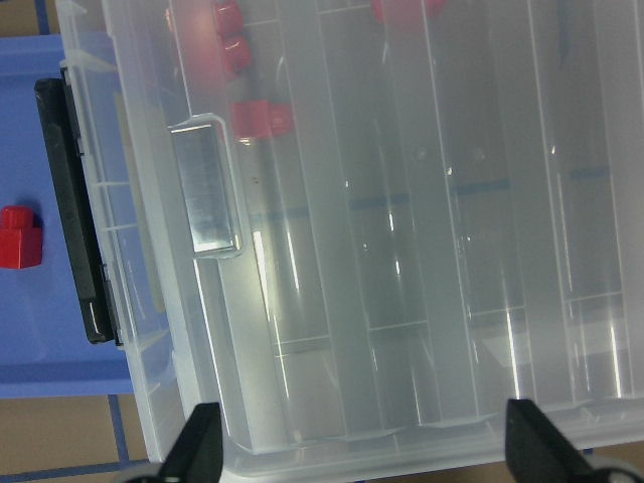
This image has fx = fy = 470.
What distance is point (59,256) from the camera at?
1. 0.881 metres 2. 0.459 metres
=> 2.
What's the distance from my viewpoint to point (25,87)?
1. 0.443 metres 2. 0.890 metres
=> 1.
Tell me the distance from the viewpoint to point (6,194).
1. 0.697 metres 2. 0.455 metres
=> 2.
distance from camera to point (199,433)?
1. 0.226 metres 2. 0.126 metres 3. 0.405 metres
=> 2.
